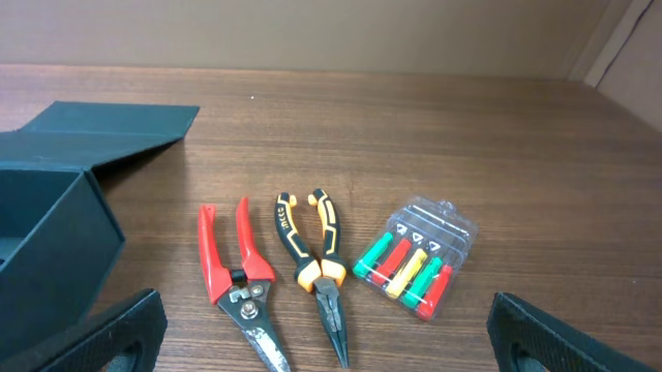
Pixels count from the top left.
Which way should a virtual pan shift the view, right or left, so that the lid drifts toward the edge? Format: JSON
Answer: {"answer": "right"}
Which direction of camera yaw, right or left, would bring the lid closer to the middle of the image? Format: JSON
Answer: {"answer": "left"}
